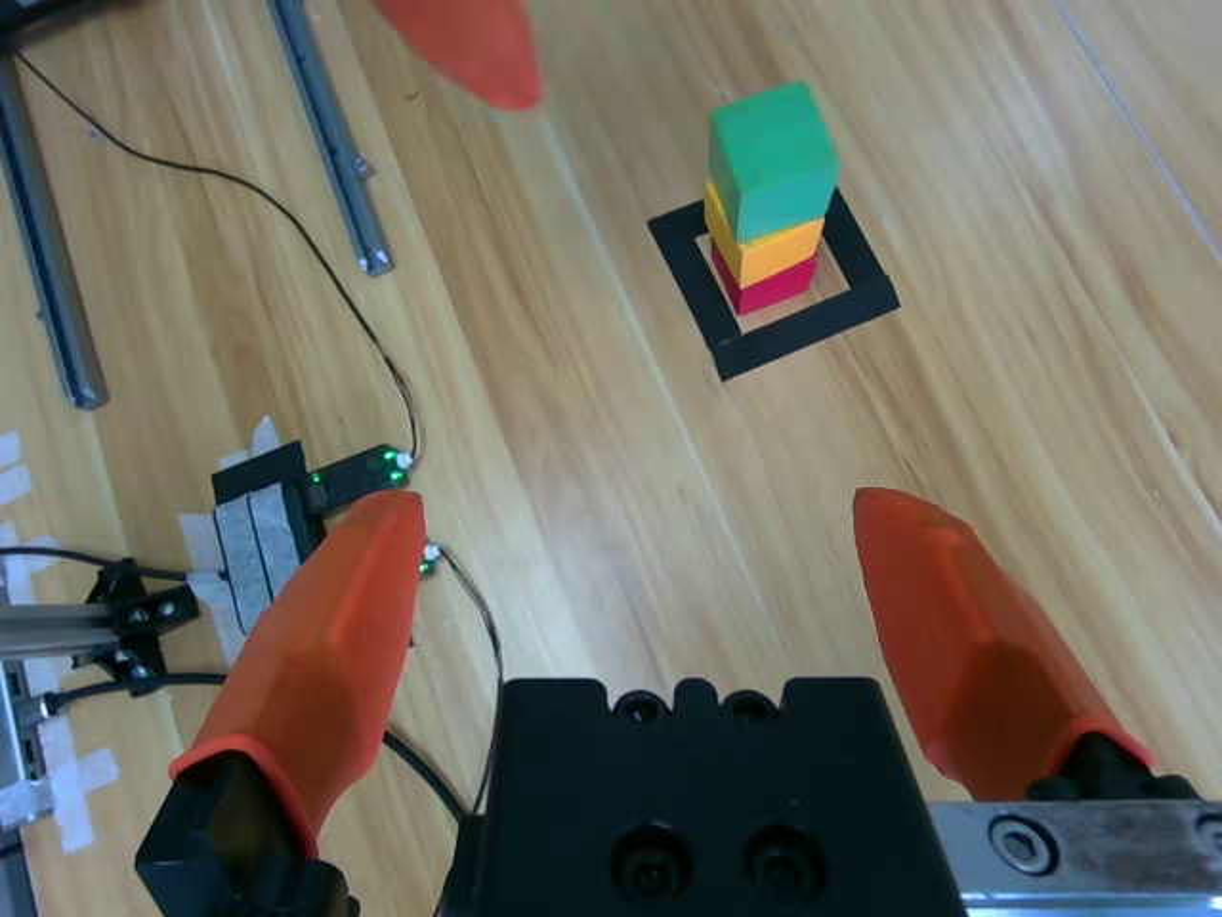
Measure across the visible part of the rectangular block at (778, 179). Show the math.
True size ≈ 5.4 cm
Endpoints: (751, 96), (793, 225)
Size in pixels = √((793 - 751)² + (225 - 96)²) = 136 px
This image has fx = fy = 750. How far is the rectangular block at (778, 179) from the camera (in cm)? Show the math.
Depth = focal length · true size / size in pixels = 750 · 5.4 / 136 = 29.8 cm
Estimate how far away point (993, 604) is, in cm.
10.5
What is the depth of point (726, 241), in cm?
34.7
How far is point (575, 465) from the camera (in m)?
0.399
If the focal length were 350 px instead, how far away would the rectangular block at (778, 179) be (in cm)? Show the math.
Depth = focal length · true size / size in pixels = 350 · 5.4 / 136 = 13.9 cm
